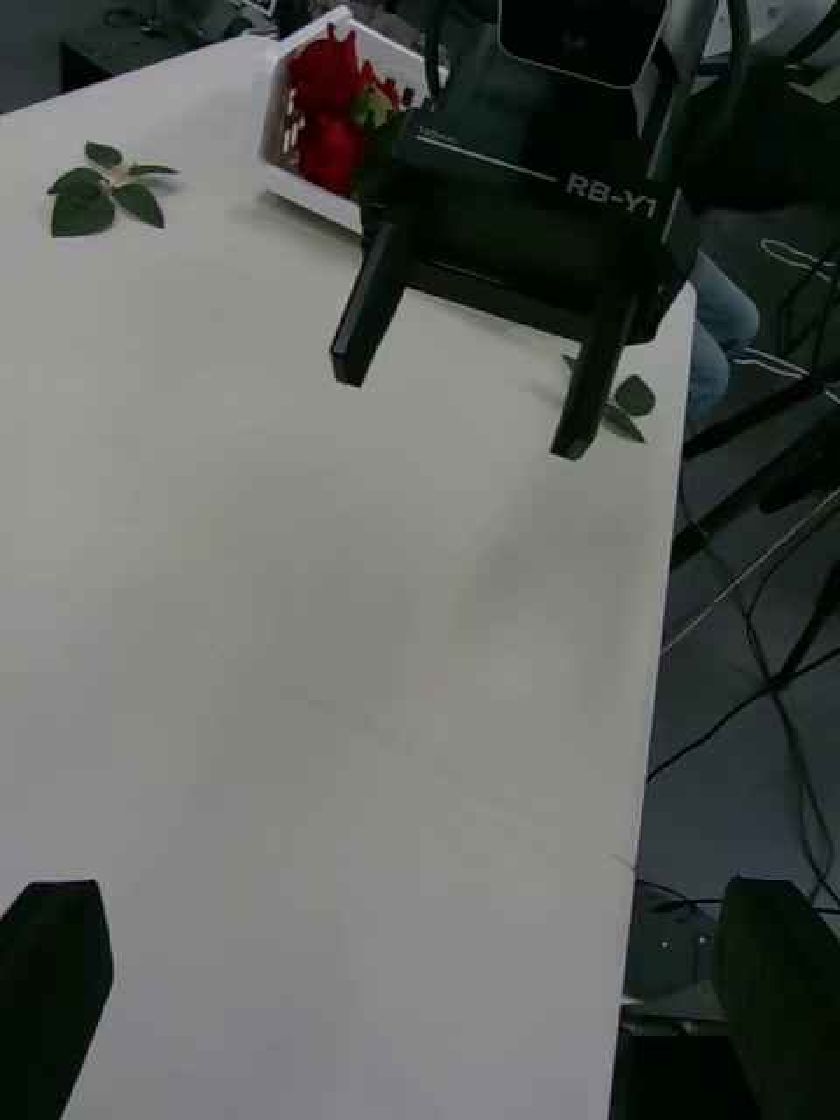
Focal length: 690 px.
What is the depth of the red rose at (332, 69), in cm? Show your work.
Real span: about 7.0 cm
Endpoints: (289, 76), (358, 66)
Apparent span = sqrt((358 - 289)^2 + (76 - 66)^2) = 70 px
Depth = focal length * real span / apparent span = 690 * 7.0 / 70 = 69.0 cm
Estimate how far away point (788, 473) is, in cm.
120.4
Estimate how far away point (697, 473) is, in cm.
216.9
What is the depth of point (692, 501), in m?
2.067
